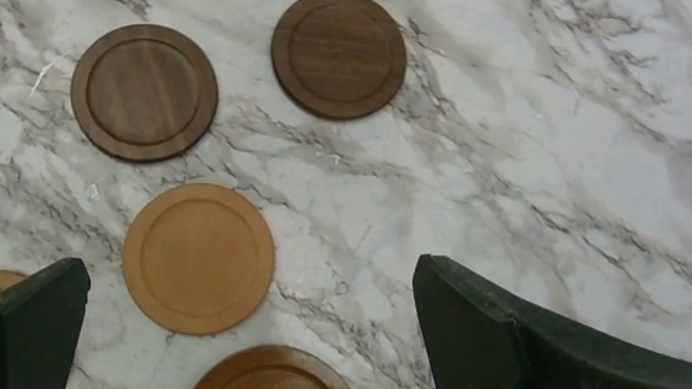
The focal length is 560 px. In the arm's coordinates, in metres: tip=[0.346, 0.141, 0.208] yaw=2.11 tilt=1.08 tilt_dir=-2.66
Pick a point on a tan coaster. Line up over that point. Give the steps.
Tan coaster: pixel (198, 254)
Where the gripper would land: (224, 290)
Gap right in the image ≈ -0.015 m
Gap up in the image ≈ 0.021 m
Image right, in the arm's axes = (cos(yaw), sin(yaw)) = (cos(2.11), sin(2.11)) = (-0.513, 0.858)
Image up, in the arm's axes = (-sin(yaw), cos(yaw)) = (-0.858, -0.513)
Move = gap right × image right + gap up × image up = -0.015 × (-0.513, 0.858) + 0.021 × (-0.858, -0.513) = (-0.010, -0.024) m
Target = tip + move = (0.346, 0.141) + (-0.010, -0.024) = (0.336, 0.117) m
Distance to move = √((-0.010)² + (-0.024)²) = 0.026 m
Lined up before the move (within 0.02 m)? 0.026 ≥ 0.02, so no
